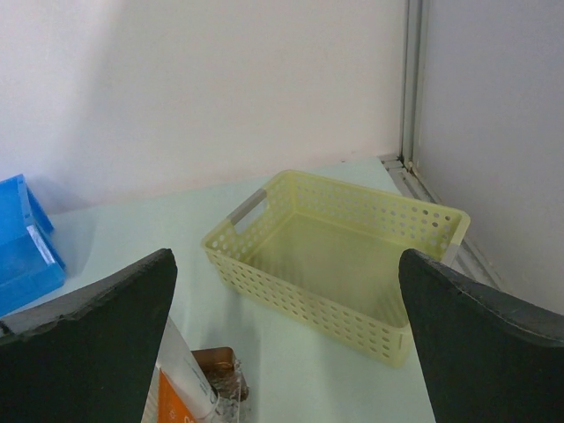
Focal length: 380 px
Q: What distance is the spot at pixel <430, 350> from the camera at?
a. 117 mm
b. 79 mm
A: a. 117 mm
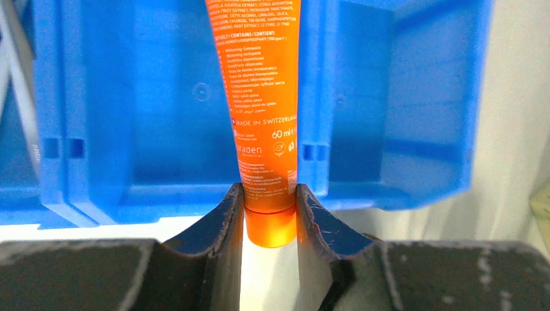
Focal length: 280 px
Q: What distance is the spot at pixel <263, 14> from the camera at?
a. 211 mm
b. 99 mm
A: b. 99 mm
